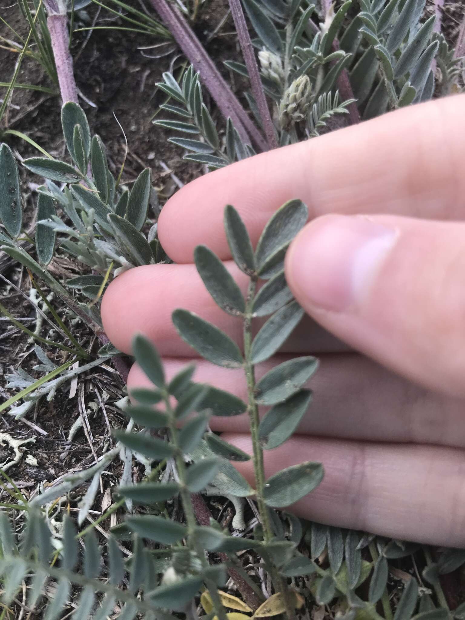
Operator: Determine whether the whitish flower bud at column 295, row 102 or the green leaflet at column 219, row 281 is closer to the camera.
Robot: green leaflet
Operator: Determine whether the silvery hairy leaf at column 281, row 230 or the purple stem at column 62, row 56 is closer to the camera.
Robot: silvery hairy leaf
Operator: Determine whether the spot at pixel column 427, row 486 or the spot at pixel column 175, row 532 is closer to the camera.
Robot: spot at pixel column 175, row 532
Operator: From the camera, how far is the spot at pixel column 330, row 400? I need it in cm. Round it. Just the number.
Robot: 19
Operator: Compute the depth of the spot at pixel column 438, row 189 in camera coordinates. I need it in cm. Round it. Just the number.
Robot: 18
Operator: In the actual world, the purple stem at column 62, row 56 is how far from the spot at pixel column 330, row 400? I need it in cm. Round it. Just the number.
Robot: 12
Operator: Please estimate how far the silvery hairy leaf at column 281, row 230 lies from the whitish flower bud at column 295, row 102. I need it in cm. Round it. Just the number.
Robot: 6
